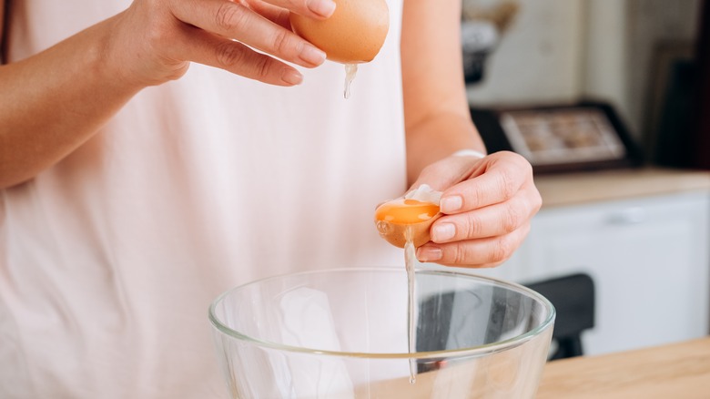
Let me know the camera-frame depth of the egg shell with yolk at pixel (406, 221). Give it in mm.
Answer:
approximately 835 millimetres
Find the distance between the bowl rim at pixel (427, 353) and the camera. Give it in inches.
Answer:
approximately 27.6 inches
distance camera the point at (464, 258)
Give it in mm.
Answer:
approximately 877 millimetres
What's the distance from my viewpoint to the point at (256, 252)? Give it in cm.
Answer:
approximately 107.0 centimetres
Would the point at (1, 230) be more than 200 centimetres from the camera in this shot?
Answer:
no
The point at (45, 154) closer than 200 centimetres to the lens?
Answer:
yes
